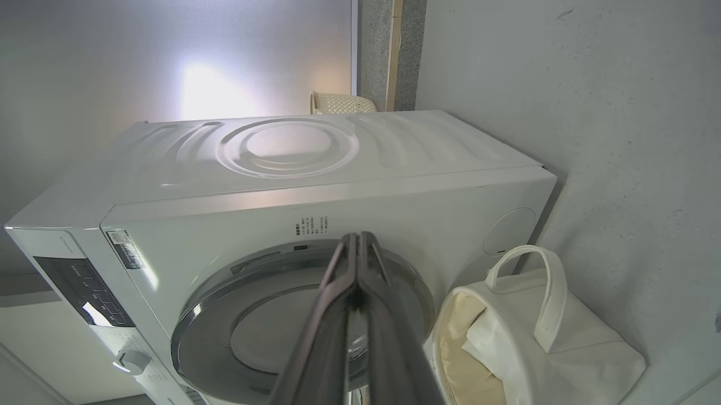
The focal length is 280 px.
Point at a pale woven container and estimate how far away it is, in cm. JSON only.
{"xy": [329, 103], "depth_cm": 104.4}
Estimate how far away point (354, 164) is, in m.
0.499
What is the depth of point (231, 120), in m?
0.644
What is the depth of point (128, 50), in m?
1.050
